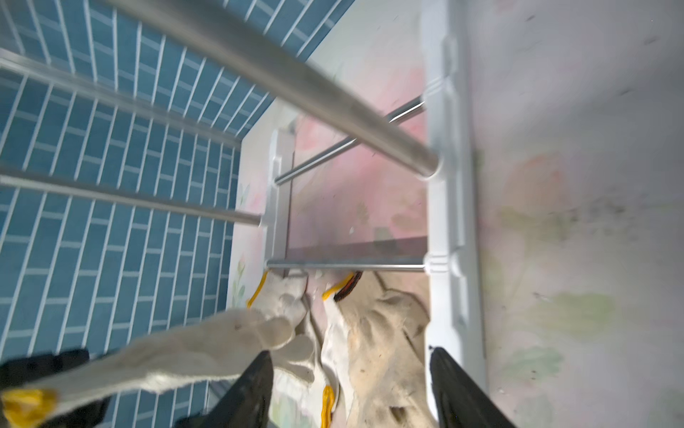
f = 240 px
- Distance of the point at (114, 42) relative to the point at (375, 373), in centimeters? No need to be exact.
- 83 cm.
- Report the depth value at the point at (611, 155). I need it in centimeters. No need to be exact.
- 17 cm.
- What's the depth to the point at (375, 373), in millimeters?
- 256 mm.
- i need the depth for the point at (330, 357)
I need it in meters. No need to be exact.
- 0.34 m.
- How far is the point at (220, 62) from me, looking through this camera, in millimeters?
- 100 mm.
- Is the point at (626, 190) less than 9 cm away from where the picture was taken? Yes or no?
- No.
